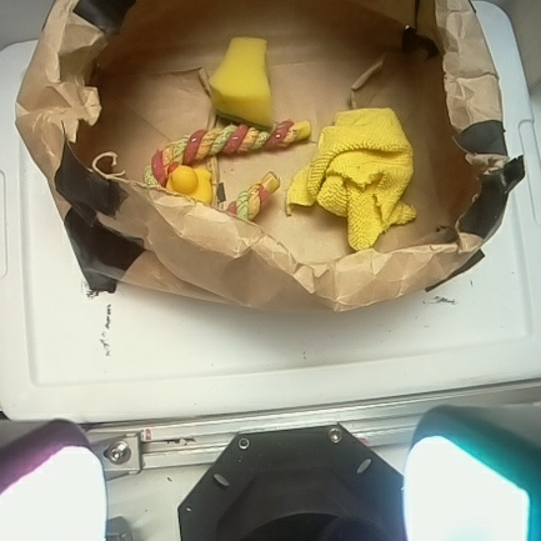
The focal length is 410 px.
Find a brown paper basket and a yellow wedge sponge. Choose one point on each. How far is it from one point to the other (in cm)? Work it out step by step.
Brown paper basket: pixel (239, 261), depth ~ 18.5 cm
Yellow wedge sponge: pixel (244, 81), depth ~ 26.9 cm
Difference in the image plane ~ 12.7 cm
Depth difference = 26.9 - 18.5 = 8.4 cm
Straight-line distance = sqrt(difference in the image plane**2 + depth difference**2) = sqrt(12.7**2 + 8.4**2) = 15.2 cm
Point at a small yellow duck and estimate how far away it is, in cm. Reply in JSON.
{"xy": [189, 181], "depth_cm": 27.5}
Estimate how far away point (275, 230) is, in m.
0.293
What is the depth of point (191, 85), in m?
0.303
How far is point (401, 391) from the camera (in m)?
0.278
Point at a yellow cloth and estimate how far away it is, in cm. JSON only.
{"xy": [359, 173], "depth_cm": 25.6}
